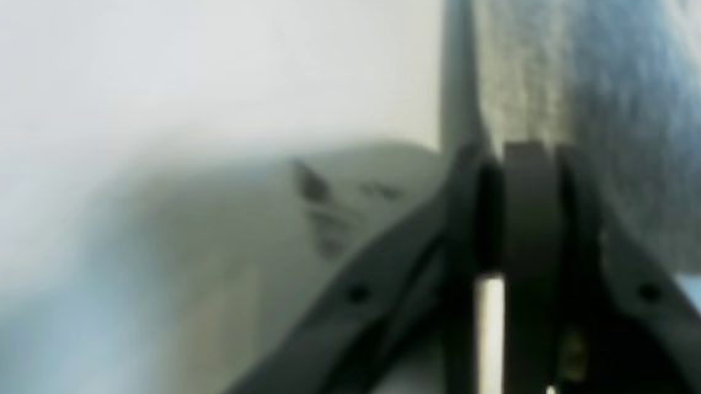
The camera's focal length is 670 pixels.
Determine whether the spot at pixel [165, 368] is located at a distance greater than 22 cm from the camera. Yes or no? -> No.
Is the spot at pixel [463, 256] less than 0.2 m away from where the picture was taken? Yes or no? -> Yes.
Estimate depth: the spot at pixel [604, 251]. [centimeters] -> The depth is 8.8 cm.
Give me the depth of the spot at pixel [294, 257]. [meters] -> Roughly 0.105 m.
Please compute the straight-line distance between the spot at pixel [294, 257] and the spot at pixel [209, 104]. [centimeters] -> Roughly 2.5 cm in a straight line.
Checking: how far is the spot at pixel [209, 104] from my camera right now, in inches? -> About 4.1 in.
